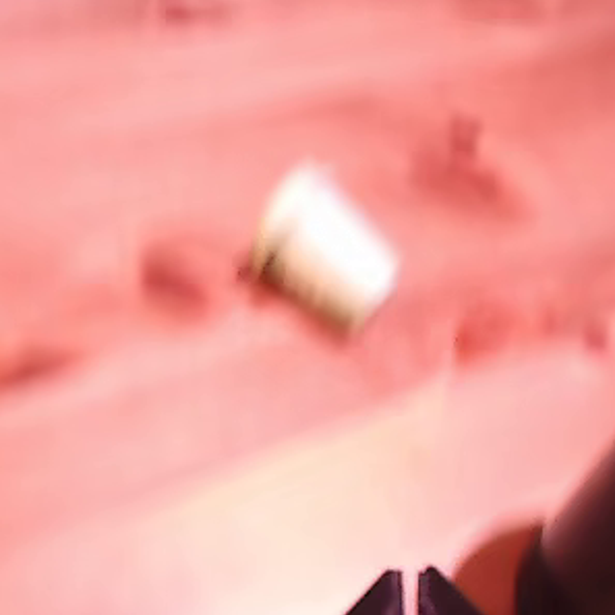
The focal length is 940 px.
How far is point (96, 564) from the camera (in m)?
0.241
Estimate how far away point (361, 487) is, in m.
0.274
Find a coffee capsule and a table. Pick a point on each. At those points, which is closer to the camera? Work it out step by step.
Coffee capsule: pixel (321, 251), depth ~ 32.5 cm
Table: pixel (15, 506), depth ~ 24.4 cm
Comparison: 24.4 < 32.5
Answer: table
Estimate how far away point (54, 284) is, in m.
0.288
